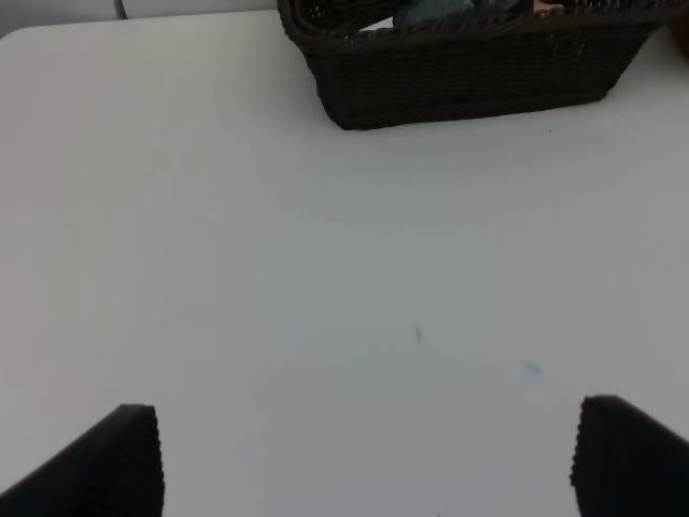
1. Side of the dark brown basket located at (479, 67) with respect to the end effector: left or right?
right
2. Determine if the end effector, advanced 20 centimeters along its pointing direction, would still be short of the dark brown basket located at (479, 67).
yes
